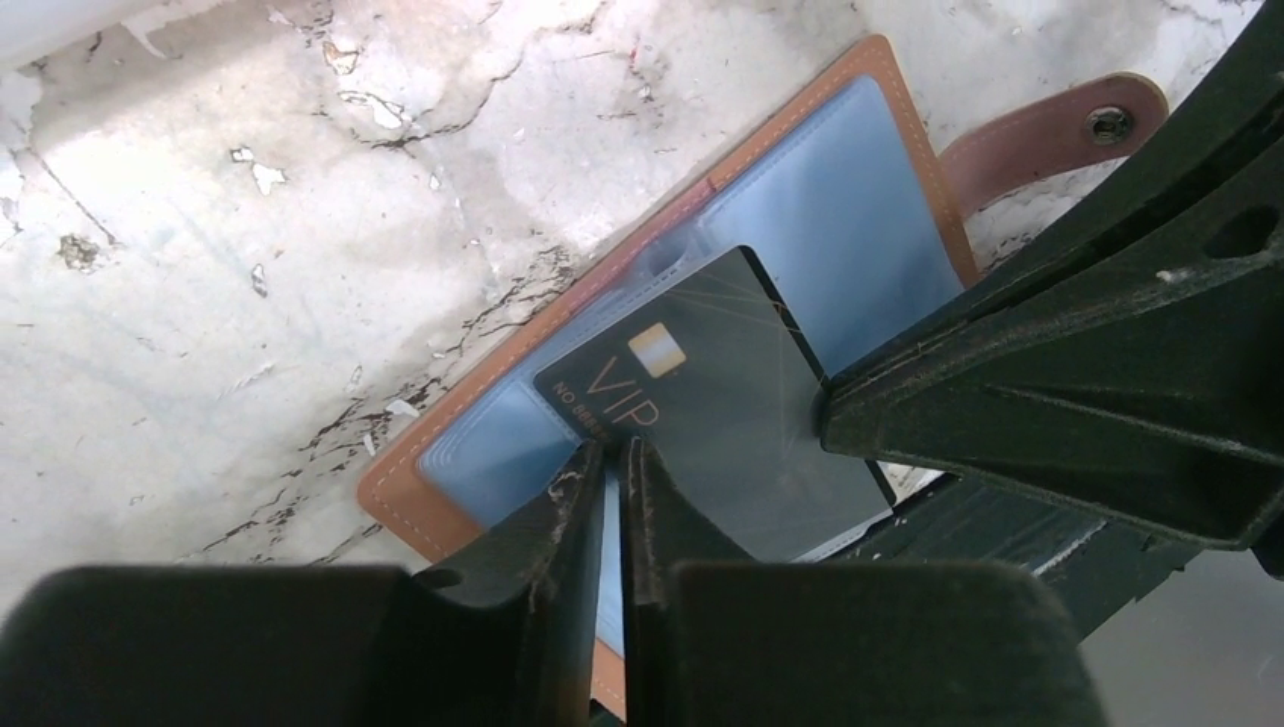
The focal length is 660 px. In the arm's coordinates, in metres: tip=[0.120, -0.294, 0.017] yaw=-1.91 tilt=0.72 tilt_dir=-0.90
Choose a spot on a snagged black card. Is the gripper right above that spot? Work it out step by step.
Snagged black card: at (692, 377)
Going straight down, the gripper lands at: (602, 441)
Error right in the image ~ 0.015 m
Error up in the image ~ 0.018 m
Image right, in the arm's axes = (cos(yaw), sin(yaw)) = (cos(-1.91), sin(-1.91)) = (-0.333, -0.943)
Image up, in the arm's axes = (-sin(yaw), cos(yaw)) = (0.943, -0.333)
Move = error right * image right + error up * image up = 0.015 * (-0.333, -0.943) + 0.018 * (0.943, -0.333) = (0.012, -0.020) m
Target = tip + move = (0.120, -0.294) + (0.012, -0.020) = (0.132, -0.314) m
Length of the move = sqrt(0.012**2 + (-0.020)**2) = 0.023 m
Lined up (within 0.02 m)? 0.023 >= 0.02, so no
